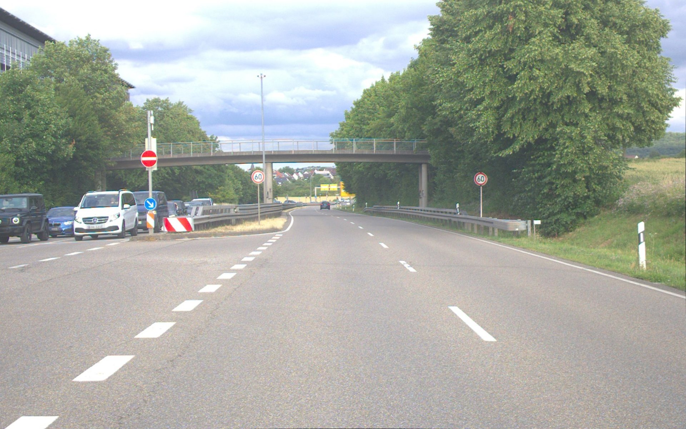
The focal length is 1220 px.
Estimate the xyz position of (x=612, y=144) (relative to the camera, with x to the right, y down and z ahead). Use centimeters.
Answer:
(1065, -256, 4800)

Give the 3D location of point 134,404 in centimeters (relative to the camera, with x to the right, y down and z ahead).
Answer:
(-151, 141, 895)

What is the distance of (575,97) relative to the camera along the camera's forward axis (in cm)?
4562

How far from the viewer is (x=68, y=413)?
8.49 metres

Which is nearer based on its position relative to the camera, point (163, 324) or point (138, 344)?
point (138, 344)

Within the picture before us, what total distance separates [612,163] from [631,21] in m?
6.21

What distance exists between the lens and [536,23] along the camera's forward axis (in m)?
46.7

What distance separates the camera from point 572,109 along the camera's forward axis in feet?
154

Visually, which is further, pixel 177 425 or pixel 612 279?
pixel 612 279

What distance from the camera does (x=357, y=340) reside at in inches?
507

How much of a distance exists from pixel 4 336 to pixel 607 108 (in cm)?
3704

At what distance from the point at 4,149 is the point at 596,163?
43846 mm

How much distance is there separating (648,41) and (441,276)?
2764cm

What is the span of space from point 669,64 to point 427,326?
1400 inches

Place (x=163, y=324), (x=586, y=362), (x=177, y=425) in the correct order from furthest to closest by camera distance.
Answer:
(x=163, y=324)
(x=586, y=362)
(x=177, y=425)

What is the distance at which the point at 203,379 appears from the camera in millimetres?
10271

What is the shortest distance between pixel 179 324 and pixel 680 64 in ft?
128

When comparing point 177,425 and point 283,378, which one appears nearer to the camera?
point 177,425

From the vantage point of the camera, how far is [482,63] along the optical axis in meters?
47.6

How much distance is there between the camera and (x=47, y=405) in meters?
8.83

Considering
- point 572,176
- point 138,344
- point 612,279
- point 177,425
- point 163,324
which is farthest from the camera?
point 572,176

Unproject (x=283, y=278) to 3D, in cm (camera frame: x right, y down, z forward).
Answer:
(-106, 125, 2252)

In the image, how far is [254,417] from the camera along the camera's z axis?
8.43 m
